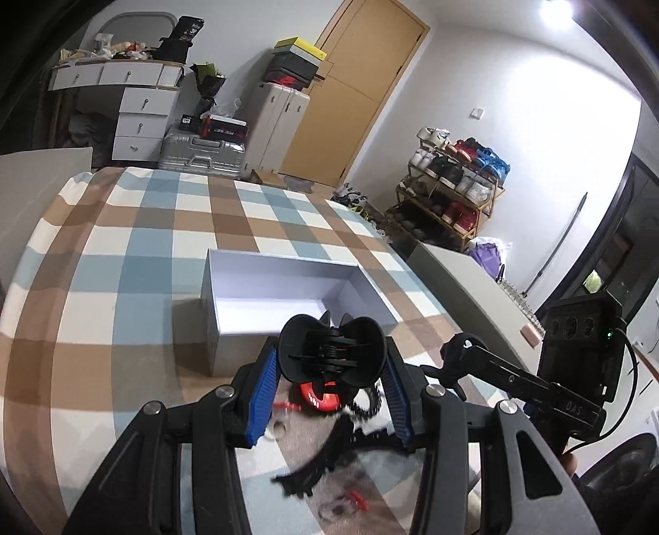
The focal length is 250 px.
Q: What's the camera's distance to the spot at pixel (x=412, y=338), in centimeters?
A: around 36.3 centimetres
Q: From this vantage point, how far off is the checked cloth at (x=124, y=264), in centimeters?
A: around 22.1 centimetres
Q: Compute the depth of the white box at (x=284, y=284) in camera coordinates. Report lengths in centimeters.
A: around 28.5 centimetres
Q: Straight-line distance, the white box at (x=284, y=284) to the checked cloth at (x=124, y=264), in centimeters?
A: around 19.8 centimetres
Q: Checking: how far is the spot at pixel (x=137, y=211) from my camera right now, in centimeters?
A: around 29.5 centimetres
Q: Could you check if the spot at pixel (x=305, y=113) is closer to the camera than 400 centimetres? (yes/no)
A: yes
